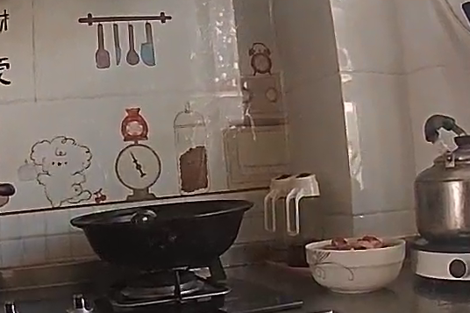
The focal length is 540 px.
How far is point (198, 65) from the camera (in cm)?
124.3
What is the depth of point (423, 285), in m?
0.815
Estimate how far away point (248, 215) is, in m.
1.249
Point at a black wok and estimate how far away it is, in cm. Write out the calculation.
Location: (168, 235)
Edges: (90, 241), (238, 231)
Apparent size = sqrt((238 - 90)^2 + (241 - 231)^2) = 148 px
Actual size: about 24.8 cm
Distance = focal length * actual size / apparent size = 540 * 24.8 / 148 = 90.5 cm
